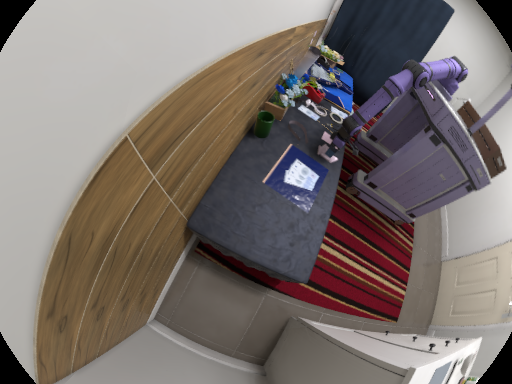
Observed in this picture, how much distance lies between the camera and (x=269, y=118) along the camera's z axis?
80.2 centimetres

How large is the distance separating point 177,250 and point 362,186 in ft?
3.834

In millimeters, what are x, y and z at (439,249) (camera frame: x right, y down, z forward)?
(2248, 704, 1218)

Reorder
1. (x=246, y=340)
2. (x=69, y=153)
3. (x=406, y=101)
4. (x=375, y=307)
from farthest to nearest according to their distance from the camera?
(x=375, y=307) > (x=406, y=101) > (x=246, y=340) > (x=69, y=153)

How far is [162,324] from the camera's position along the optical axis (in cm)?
67.7

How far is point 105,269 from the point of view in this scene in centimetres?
23.7

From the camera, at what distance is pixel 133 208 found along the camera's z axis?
0.285m

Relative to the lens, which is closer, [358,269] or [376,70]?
[358,269]

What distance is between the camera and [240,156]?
2.586ft

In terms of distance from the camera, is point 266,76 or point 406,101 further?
point 406,101

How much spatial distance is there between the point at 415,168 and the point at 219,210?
109.0cm

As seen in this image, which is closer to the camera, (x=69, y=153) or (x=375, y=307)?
(x=69, y=153)

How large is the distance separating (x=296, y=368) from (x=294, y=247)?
569mm

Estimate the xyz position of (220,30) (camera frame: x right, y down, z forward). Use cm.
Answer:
(-7.0, -32.0, 23.9)

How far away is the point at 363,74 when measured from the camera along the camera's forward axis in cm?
135.9

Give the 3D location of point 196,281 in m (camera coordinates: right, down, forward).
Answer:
(-0.319, 0.480, 0.823)

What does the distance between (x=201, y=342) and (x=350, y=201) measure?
4.443ft

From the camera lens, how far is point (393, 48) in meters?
0.966

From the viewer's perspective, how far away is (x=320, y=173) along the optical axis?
2.734ft

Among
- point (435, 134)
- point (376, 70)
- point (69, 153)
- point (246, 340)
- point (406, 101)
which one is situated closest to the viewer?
point (69, 153)

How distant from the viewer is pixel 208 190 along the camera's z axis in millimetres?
699

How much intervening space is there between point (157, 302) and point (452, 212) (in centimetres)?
314.7

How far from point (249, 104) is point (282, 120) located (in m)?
0.324
